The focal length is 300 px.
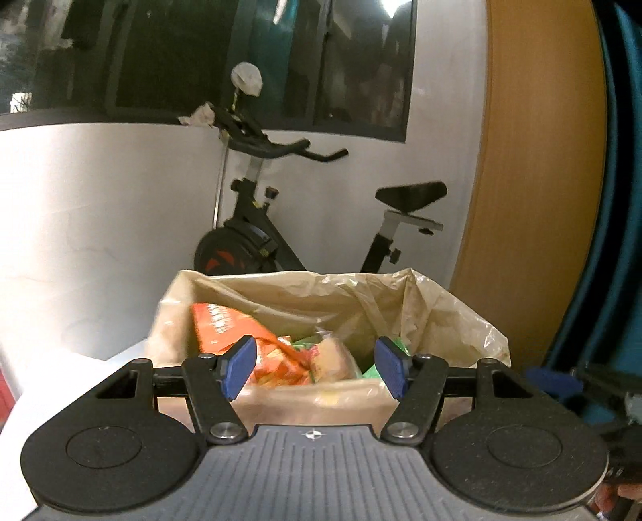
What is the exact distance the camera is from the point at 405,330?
377 mm

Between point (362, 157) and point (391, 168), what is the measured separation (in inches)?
5.09

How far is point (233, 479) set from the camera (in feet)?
0.145

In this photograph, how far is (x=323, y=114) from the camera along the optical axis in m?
1.312

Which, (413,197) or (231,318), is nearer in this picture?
(231,318)

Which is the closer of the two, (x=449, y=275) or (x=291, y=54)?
(x=449, y=275)

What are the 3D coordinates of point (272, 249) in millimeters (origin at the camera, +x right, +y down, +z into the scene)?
(-165, -81, 1168)

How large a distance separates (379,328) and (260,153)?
70.5 centimetres

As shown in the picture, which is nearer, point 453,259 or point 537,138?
point 537,138

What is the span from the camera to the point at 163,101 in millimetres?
1115

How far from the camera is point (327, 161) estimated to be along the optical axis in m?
1.202

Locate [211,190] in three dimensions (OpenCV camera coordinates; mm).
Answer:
(-528, -404, 1435)

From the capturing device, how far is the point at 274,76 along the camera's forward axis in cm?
138.9

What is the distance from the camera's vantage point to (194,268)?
138.4cm

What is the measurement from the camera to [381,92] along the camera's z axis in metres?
1.122

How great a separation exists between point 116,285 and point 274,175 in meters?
0.873

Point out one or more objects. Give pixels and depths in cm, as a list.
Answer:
- exercise bike (261, 225): 117.3 cm
- bag-lined box (421, 317): 35.1 cm

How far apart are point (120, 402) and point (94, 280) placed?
3.917ft
